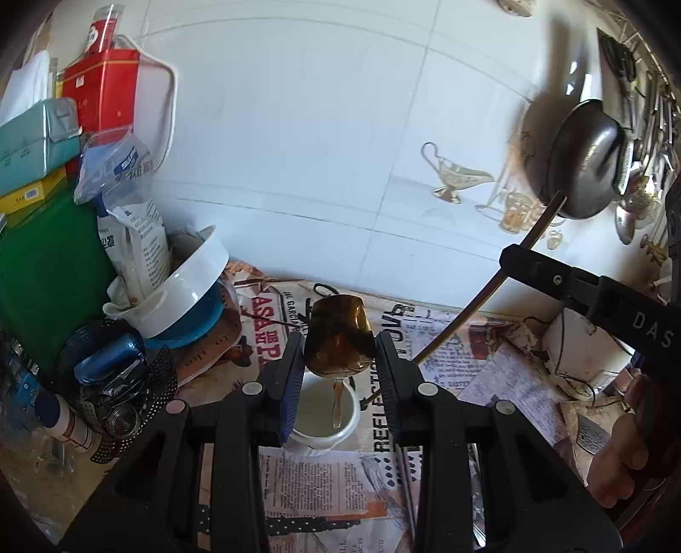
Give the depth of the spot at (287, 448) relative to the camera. 27 cm
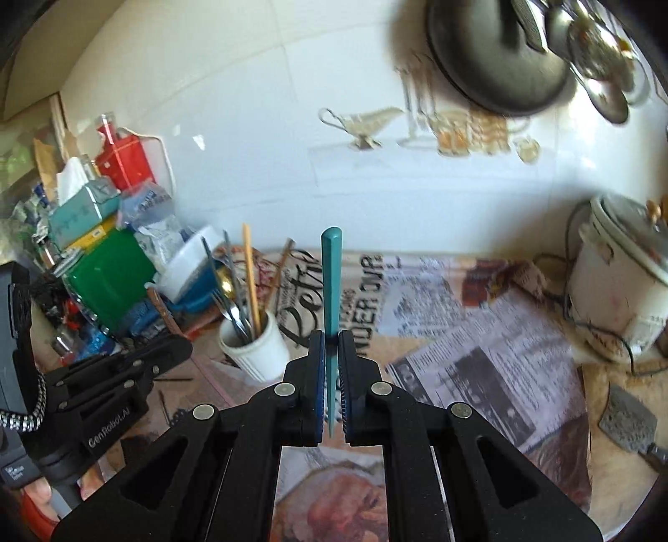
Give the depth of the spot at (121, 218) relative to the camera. 38 cm
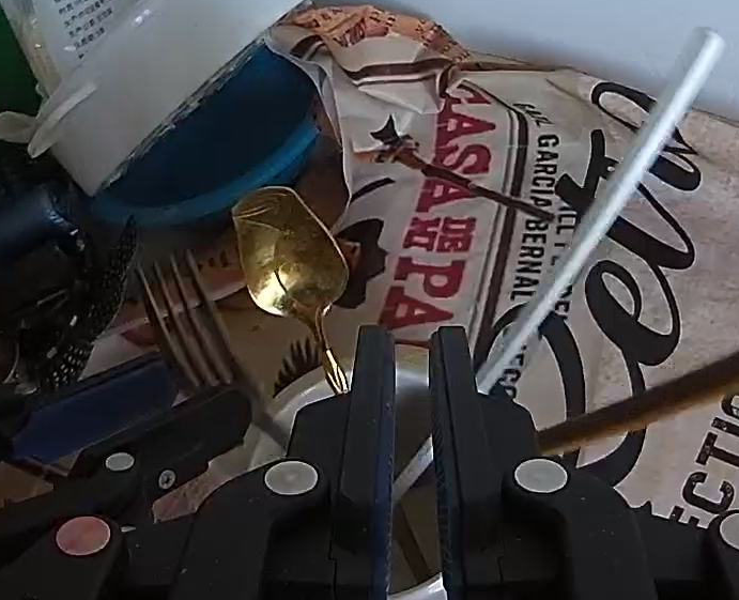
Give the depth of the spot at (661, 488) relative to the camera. 26 cm
